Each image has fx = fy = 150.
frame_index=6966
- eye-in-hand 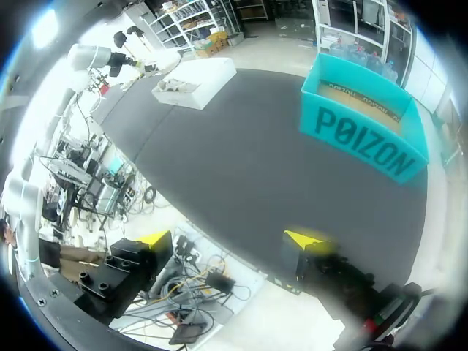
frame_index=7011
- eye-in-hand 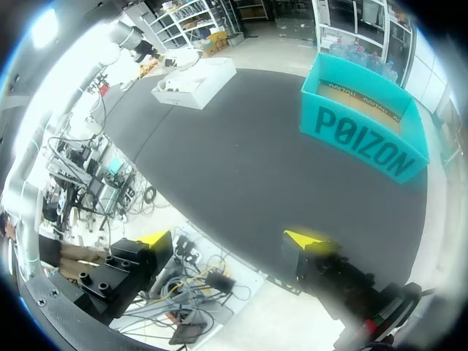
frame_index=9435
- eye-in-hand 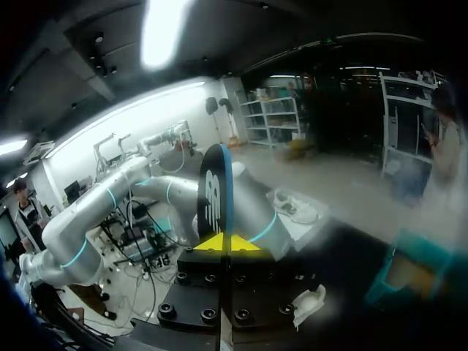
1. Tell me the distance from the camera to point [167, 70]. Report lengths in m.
3.47m
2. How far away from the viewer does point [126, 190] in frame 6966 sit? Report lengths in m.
1.68m
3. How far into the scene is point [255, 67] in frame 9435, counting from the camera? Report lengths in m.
3.82m
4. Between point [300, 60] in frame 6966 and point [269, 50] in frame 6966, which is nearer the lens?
point [300, 60] in frame 6966
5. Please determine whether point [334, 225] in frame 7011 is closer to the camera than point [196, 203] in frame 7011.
yes
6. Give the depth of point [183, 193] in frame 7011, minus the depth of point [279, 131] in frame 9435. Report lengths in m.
-3.43m
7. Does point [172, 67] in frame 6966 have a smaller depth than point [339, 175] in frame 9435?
yes
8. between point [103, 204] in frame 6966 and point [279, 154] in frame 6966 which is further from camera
point [103, 204] in frame 6966
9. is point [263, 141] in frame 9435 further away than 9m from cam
no
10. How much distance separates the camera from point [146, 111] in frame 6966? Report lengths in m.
0.81m
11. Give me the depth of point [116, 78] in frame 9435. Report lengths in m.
2.53m
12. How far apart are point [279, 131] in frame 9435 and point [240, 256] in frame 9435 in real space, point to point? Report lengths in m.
4.26m
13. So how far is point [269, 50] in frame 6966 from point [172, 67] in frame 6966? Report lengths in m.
2.60m
